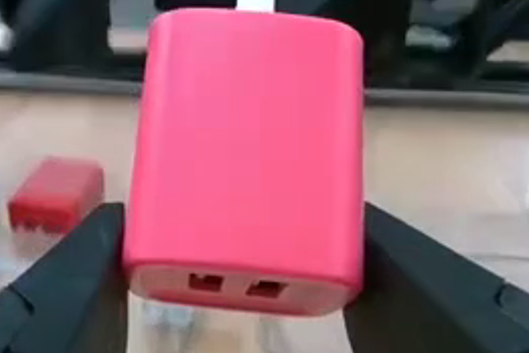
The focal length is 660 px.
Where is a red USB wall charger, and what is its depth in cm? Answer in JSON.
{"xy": [246, 163], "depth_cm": 9.1}
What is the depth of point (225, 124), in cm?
9.3
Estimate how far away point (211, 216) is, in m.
0.088
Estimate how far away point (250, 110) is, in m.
0.094
